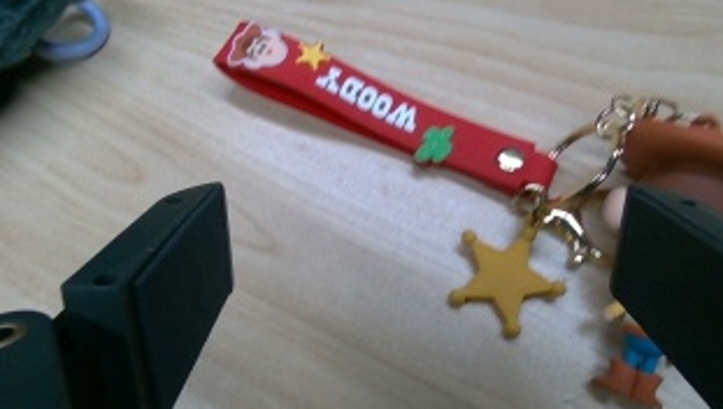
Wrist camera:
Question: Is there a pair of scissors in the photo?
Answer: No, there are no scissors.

Question: Can you tell how far the point at (170, 175) is from the camera in m? Digits only.
Answer: 0.154

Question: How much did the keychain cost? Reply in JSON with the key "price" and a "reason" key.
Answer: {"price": null, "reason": "The photo doesn't show what the keychain cost, so I can't tell."}

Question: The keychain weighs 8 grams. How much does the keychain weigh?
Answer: 8 grams

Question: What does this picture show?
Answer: A keychain with a strap and charms lies on a light wood-grain surface, between the dark jaws of a gripper.

